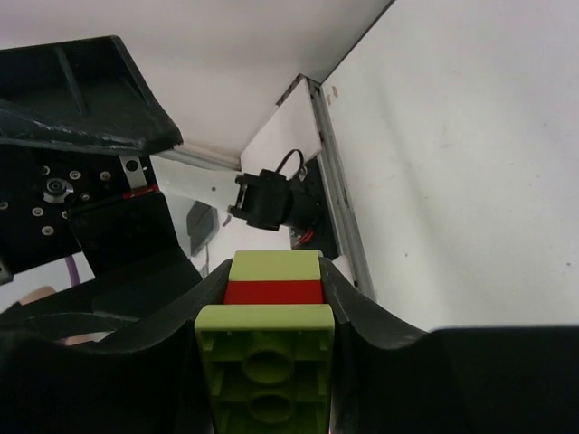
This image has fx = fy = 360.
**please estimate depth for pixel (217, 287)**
10.7 cm.

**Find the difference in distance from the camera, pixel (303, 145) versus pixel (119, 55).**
Pixel (303, 145) sits 53.3 cm further back.

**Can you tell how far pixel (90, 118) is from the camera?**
11.9 cm, roughly.

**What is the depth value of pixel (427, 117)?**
45.7 cm from the camera.

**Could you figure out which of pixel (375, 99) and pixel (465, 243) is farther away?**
It's pixel (375, 99).

